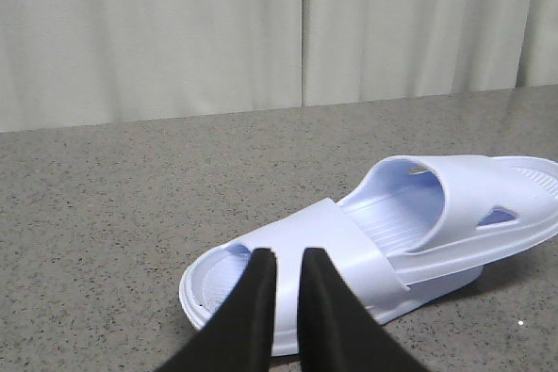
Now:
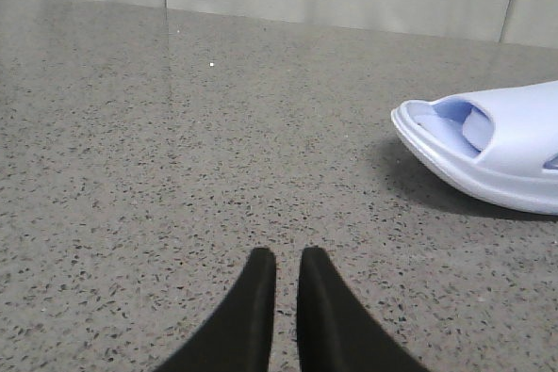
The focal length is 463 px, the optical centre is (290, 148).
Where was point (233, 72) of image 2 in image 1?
[25, 226]
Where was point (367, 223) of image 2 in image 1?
out of view
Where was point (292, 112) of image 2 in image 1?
[92, 273]
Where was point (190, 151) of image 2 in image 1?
out of view
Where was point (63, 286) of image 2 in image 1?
out of view
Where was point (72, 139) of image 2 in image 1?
out of view
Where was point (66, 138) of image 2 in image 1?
out of view
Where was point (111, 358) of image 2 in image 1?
out of view
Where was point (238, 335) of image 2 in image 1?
on the gripper
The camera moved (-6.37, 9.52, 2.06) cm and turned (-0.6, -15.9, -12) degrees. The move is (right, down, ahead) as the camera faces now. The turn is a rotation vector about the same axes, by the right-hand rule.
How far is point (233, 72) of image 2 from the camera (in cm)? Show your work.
Match in image 1: (25, 226)
Lens distortion: small
Corrected for the turn = (25, 226) rotated by (0.6, 15.9, 12) degrees = (167, 175)
Disparity in y = 175 - 72 = 103 px
Pixels from centre = 175 - 148 = 27 px
Depth = (focal length × move down - pixels from centre × move ahead) / disparity = (463 × 9.52 - 27 × 2.06) / 103 = (4407.76 - 55.62) / 103 = 4352.14 / 103 = 42.3 cm
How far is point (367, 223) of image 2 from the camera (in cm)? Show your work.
Match in image 1: out of view, so can't triangulate
Depth by eye ≈ 24.5 cm
